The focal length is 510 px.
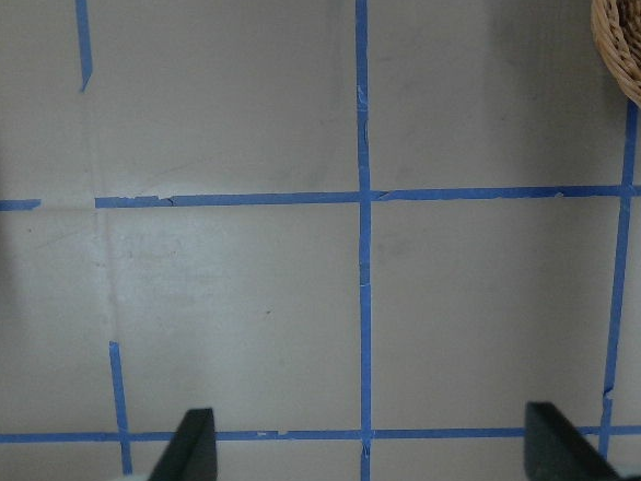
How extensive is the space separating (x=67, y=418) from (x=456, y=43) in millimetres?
514

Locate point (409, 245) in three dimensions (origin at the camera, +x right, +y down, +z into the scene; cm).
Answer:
(8.2, 0.5, 46.6)

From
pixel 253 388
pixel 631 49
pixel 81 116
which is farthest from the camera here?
pixel 253 388

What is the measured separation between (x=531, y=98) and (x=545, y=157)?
5.3 centimetres

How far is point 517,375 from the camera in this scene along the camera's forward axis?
1.603 ft

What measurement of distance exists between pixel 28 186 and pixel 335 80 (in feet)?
0.969

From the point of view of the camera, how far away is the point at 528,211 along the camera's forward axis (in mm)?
456

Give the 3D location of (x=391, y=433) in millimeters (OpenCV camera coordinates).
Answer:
(70, 192, 506)

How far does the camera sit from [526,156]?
446 mm

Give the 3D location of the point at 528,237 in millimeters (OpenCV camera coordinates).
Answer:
(190, -3, 460)

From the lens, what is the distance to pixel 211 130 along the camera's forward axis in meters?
0.452

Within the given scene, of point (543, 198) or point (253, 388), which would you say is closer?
point (543, 198)

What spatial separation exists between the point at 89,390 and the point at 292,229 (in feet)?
0.859

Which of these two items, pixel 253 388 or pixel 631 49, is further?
pixel 253 388

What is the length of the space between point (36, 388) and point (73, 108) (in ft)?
0.912

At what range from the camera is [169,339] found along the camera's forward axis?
19.46 inches

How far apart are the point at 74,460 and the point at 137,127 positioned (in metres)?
0.346

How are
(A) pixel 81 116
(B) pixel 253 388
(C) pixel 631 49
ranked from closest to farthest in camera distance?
(C) pixel 631 49 → (A) pixel 81 116 → (B) pixel 253 388

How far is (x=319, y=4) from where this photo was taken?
427 mm

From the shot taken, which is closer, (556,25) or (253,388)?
(556,25)

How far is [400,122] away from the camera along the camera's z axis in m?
0.444

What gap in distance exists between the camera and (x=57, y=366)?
50.5 cm

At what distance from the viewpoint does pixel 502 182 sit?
0.451 m
